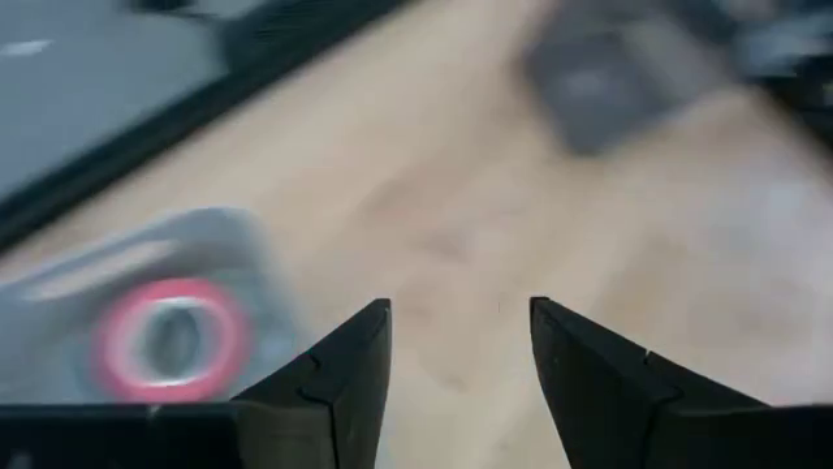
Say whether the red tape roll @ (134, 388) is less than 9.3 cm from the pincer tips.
no
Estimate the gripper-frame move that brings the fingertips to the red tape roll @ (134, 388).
left: 14.1 cm, down: 7.4 cm, forward: 5.9 cm
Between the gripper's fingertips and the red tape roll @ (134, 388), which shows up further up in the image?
the gripper's fingertips
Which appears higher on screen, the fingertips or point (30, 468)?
the fingertips
